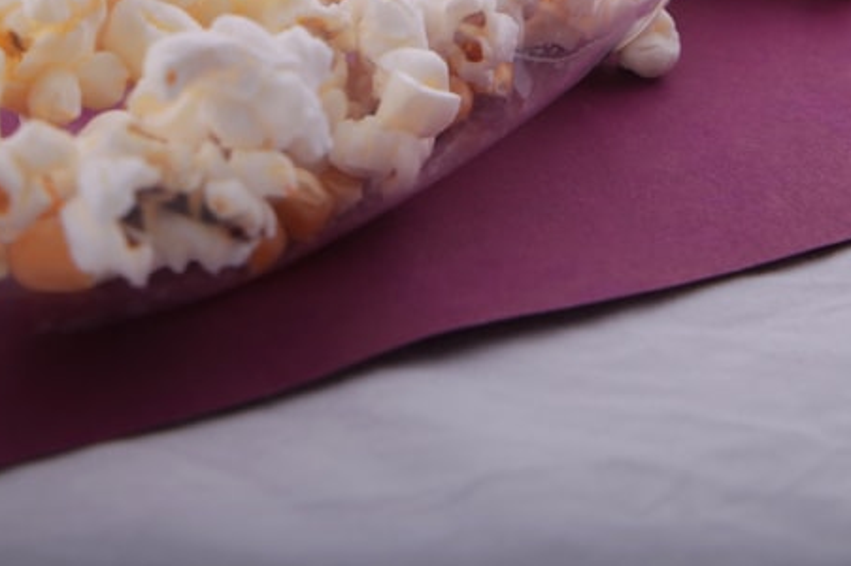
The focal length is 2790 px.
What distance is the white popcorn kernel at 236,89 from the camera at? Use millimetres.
306 mm
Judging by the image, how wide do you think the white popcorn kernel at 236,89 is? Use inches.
0.8 in
